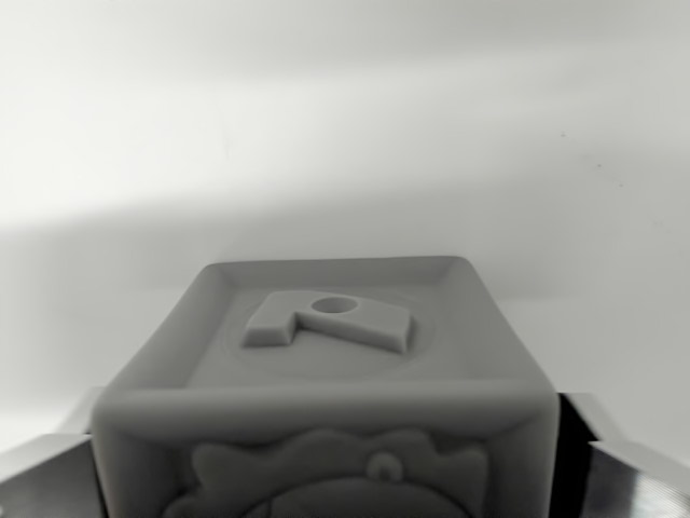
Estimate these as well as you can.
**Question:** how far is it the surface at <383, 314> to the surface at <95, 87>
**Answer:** ~0.07 m

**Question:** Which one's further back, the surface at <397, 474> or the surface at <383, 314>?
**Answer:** The surface at <383, 314>

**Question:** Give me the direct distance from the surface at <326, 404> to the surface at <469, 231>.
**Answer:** ~0.06 m

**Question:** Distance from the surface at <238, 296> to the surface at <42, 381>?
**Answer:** ~0.05 m

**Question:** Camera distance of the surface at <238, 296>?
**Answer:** ~0.11 m

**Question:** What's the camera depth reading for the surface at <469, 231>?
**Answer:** ~0.11 m

